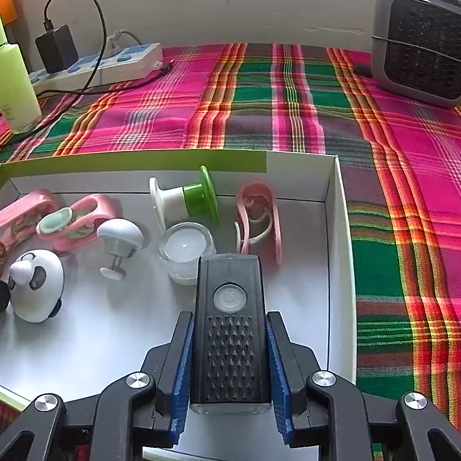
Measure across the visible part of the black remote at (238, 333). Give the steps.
Actual span ≈ 2.6 cm
Endpoints: (193, 333), (265, 333)
Span in the image = 265 − 193 = 72 px
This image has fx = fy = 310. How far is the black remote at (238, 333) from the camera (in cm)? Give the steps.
Distance = focal length × actual span / span in the image = 310 × 2.6 / 72 = 11.2 cm
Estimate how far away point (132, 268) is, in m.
0.161
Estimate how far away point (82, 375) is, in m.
0.128
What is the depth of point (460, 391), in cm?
10.3
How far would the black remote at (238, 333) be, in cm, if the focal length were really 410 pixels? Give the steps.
Distance = focal length × actual span / span in the image = 410 × 2.6 / 72 = 14.8 cm
